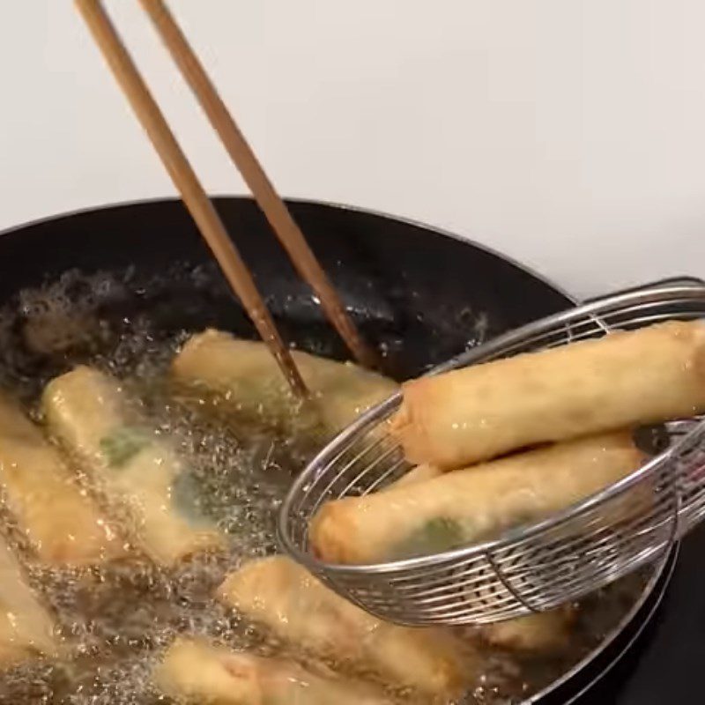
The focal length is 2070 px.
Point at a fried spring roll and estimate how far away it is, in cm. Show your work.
Pixel: (469, 500)
Edge pixels: (313, 543), (641, 453)
Apparent span = √((641 - 313)² + (543 - 453)²) = 340 px
Real span ≈ 10.5 cm
Depth = focal length · real span / apparent span = 2070 · 10.5 / 340 = 63.9 cm
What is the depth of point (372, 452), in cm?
71.9
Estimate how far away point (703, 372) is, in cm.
62.3
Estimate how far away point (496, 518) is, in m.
0.64
